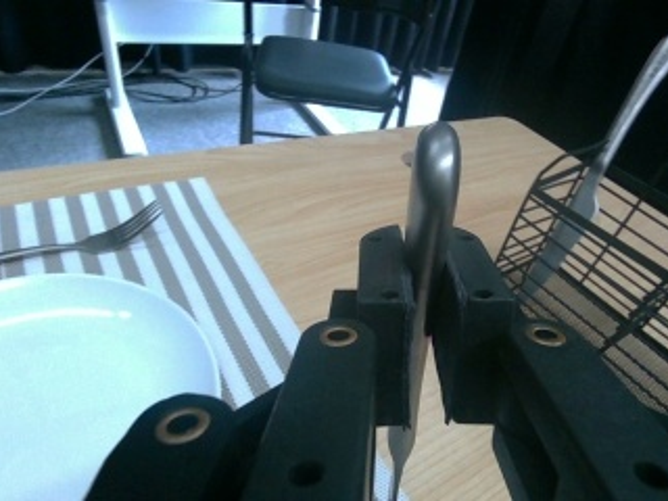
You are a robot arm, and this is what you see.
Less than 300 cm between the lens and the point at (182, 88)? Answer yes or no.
yes

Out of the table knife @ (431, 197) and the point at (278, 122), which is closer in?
the table knife @ (431, 197)

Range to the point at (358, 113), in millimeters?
1956 mm

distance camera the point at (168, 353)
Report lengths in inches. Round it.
11 in

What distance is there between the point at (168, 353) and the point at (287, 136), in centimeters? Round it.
125 cm

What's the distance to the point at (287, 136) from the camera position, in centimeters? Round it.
146 cm

